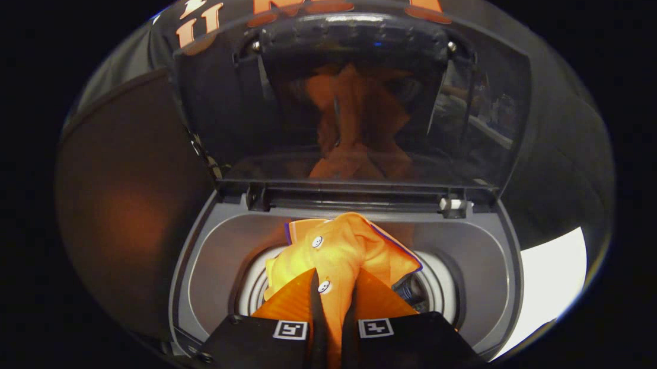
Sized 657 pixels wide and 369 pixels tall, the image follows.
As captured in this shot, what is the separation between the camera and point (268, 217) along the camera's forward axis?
227 millimetres

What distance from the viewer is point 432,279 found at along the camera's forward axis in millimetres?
208

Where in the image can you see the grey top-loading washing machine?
[198, 268]

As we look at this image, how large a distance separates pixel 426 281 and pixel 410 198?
0.14 meters

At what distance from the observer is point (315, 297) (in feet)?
0.31

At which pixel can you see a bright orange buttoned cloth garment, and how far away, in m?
[338,253], 0.124 m

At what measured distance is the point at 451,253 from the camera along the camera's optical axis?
0.699ft

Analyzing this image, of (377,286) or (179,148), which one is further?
(179,148)

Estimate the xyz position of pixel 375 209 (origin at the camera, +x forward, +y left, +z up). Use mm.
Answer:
(222, -56, -34)

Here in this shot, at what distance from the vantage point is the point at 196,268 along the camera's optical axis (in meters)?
0.16

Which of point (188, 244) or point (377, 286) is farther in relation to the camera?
point (188, 244)

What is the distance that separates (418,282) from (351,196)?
0.17 m

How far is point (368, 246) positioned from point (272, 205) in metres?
0.14

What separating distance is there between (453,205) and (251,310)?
1.022 ft

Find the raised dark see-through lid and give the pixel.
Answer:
(234, 108)

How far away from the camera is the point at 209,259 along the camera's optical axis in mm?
178

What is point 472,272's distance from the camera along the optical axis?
169 mm

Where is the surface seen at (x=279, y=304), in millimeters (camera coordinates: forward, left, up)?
(81, 27, -75)

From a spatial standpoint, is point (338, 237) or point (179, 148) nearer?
point (338, 237)

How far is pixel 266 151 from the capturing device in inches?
9.22
